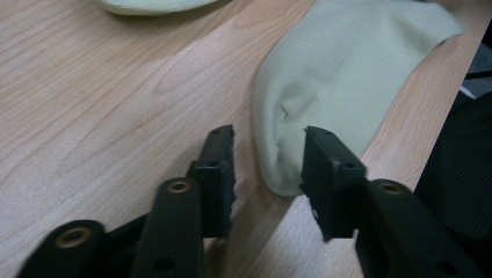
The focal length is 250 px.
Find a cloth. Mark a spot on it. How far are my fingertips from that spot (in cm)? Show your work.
Where the fingertips would meet: at (267, 155), depth ≈ 11.4 cm
Cloth: at (340, 63), depth ≈ 13.8 cm
Ahead = object depth - fingertip depth = 13.8 - 11.4 = 2.4 cm
Right of the fingertips ≈ 4.2 cm
Down from the fingertips ≈ -4.9 cm
Straight-line distance = √(ahead² + right² + down²) = √(2.4² + 4.2² + (-4.9)²) = 6.9 cm
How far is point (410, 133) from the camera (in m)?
0.138
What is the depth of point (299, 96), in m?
0.119
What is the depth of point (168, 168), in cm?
10.5
